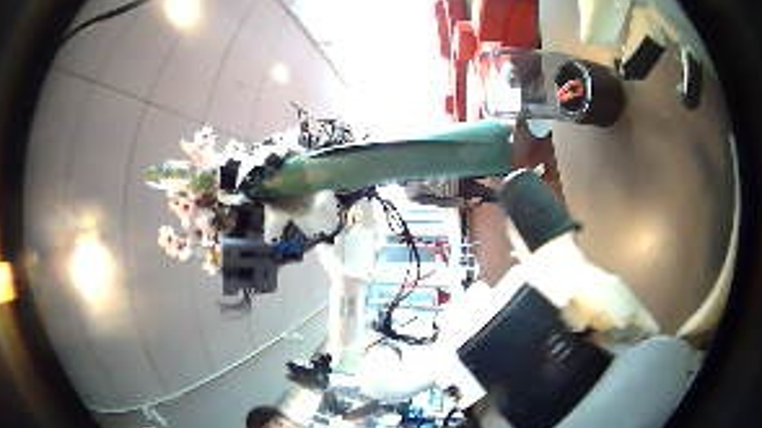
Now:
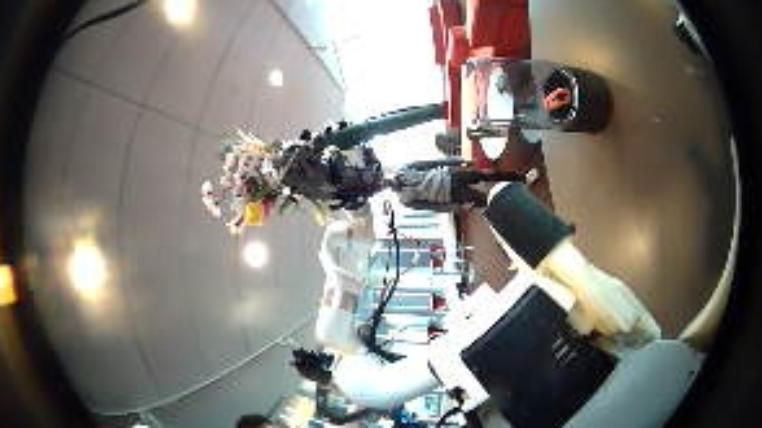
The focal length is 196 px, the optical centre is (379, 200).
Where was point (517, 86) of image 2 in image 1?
[526, 78]
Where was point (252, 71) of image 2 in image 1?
[256, 68]
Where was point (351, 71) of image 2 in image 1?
[355, 66]
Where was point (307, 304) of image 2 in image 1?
[312, 299]
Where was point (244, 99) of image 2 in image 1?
[249, 96]
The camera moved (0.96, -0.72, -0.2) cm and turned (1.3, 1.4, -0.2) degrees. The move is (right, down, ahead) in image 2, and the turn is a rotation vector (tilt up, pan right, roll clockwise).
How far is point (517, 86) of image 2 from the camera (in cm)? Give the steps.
In image 1: (526, 78)
Lens distortion: too large to triangulate
Depth ≈ 23.0 cm
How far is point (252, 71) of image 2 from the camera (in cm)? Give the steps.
In image 1: (256, 68)
Lens distortion: too large to triangulate
Depth ≈ 183.8 cm
